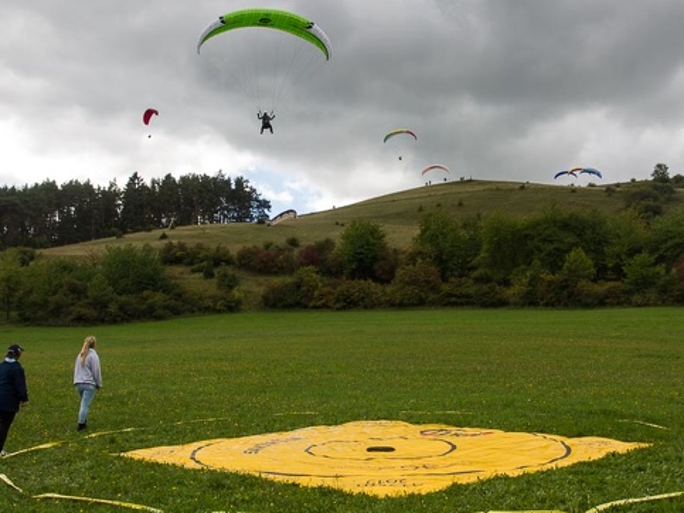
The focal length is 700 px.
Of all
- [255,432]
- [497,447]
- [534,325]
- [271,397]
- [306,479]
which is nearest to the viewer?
[306,479]

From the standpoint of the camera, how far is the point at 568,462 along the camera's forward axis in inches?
477

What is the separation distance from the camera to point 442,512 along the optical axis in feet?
30.1

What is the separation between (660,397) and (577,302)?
5517 cm

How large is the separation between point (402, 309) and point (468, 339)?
34661 mm

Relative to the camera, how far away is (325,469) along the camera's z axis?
39.8ft

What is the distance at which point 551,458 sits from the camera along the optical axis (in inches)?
493

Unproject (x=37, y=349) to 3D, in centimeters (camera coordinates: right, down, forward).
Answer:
(-2145, 652, 4988)

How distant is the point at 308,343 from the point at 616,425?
1243 inches

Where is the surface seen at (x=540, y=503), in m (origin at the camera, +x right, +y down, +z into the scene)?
(2.64, 3.29, 9.45)

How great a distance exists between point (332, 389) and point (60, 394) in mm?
9380

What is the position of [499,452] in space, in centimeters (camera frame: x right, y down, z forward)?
(292, 364, 1316)

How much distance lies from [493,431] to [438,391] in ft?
25.0

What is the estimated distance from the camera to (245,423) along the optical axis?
58.4ft

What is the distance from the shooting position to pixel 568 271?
248 feet

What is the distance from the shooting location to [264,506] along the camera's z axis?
9.87 meters

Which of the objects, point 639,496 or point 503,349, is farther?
point 503,349

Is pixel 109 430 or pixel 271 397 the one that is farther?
pixel 271 397

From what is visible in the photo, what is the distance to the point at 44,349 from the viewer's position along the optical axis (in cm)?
4953

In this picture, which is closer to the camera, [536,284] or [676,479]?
[676,479]

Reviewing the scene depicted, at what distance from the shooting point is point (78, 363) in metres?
17.9

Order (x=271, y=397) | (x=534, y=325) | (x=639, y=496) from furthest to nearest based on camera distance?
(x=534, y=325) → (x=271, y=397) → (x=639, y=496)

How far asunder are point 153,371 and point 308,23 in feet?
55.3
